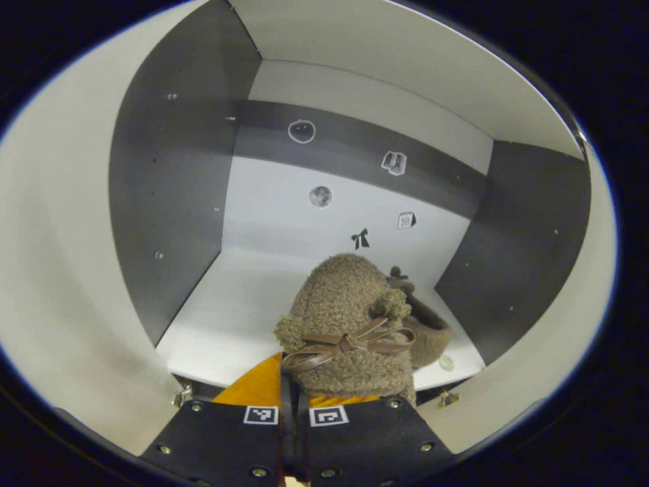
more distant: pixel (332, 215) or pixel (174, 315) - pixel (332, 215)
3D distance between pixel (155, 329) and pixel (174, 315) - 4.9 cm
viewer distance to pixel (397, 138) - 31.8 cm
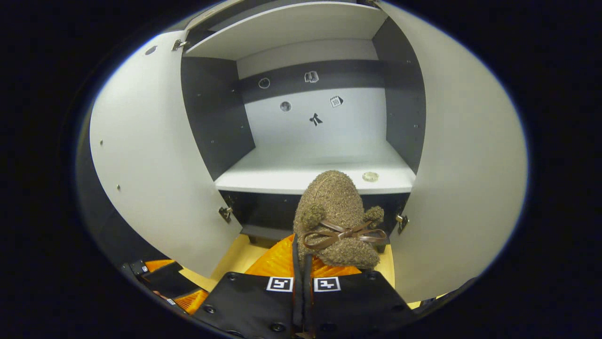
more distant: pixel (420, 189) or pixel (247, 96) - pixel (247, 96)
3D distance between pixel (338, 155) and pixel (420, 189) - 24.1 cm
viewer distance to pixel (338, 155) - 39.7 cm
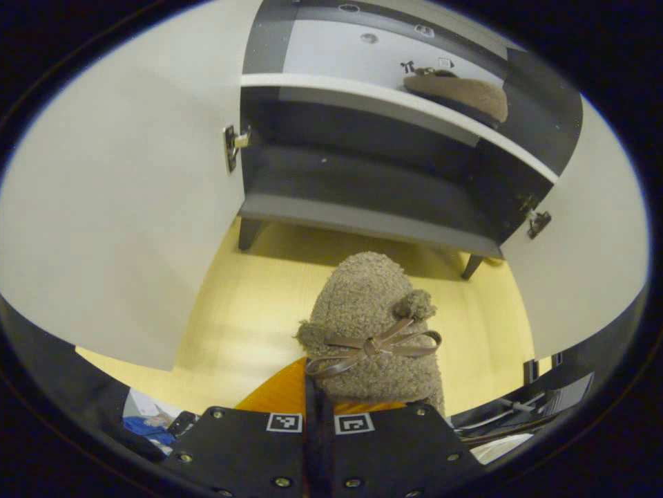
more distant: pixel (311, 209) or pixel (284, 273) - pixel (284, 273)
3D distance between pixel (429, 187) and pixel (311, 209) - 24.5 cm
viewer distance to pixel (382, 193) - 32.9 cm
